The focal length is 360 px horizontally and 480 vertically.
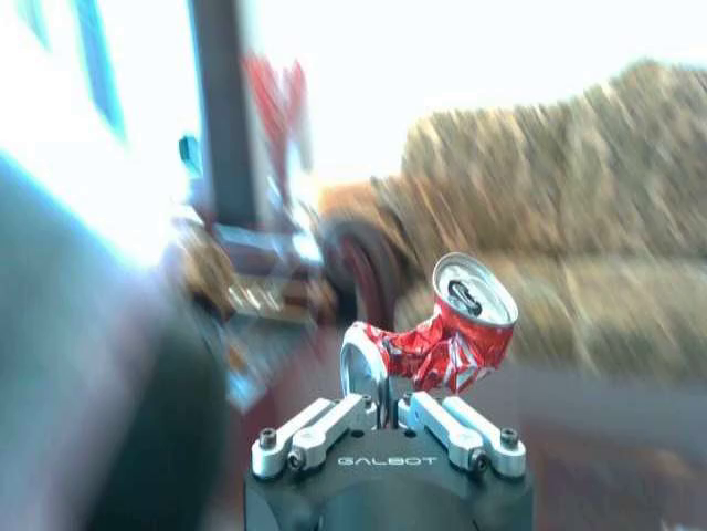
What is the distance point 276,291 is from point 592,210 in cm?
114.4

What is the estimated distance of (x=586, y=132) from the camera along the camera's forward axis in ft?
4.024

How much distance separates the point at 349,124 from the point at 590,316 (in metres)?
1.332

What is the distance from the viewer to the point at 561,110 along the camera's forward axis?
1.271m

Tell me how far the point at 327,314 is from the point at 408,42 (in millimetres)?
1036

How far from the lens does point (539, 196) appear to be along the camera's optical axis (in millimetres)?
1286

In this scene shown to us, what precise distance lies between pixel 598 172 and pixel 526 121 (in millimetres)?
273

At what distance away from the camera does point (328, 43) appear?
1812 millimetres

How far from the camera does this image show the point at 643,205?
3.760 feet

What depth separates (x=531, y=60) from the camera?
145.0cm

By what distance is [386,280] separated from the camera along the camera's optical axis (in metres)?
1.104

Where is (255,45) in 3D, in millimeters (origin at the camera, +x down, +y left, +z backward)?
(-961, 581, -2025)

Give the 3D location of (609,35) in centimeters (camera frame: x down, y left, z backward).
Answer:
(-66.2, -94.1, -133.3)

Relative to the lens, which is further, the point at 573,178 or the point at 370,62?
the point at 370,62

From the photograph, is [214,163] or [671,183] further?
[214,163]

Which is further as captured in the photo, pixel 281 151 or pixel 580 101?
pixel 281 151

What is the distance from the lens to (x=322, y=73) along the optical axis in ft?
6.102

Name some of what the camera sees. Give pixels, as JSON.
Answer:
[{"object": "crushed red-and-silver aluminium can", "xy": [442, 333]}]
